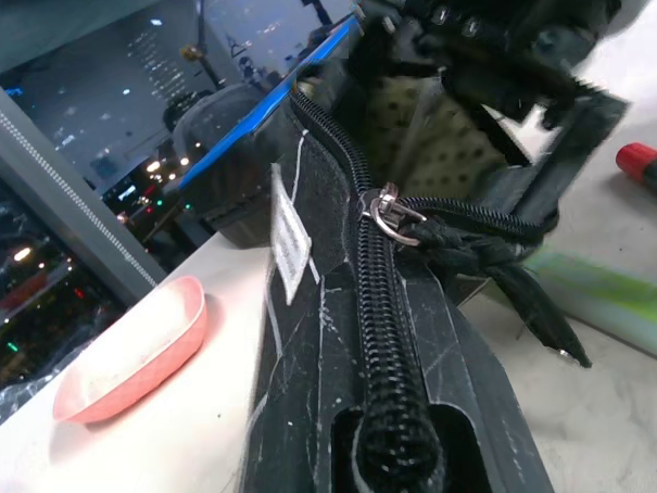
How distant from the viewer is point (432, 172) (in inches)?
6.31

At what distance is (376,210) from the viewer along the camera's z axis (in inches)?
3.34

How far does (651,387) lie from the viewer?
0.138 m

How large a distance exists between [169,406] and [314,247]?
10.28 inches

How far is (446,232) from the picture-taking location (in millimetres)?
86

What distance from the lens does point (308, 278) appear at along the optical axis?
0.326 feet

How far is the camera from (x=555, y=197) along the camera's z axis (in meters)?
0.111

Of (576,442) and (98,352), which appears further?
(98,352)

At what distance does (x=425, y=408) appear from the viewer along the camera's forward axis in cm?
5.7

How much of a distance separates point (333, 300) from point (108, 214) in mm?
813

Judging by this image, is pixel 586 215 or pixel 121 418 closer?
pixel 586 215

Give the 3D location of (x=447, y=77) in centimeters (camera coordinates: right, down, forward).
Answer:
(4.2, -5.9, 15.0)

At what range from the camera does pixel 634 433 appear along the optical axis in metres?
0.129

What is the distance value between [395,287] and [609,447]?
11.2 cm

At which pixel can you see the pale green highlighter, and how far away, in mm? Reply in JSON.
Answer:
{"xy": [607, 299], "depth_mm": 164}

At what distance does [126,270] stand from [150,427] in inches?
22.82

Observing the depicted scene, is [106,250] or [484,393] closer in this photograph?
[484,393]

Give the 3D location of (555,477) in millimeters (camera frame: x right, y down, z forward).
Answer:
(72, 73, 132)
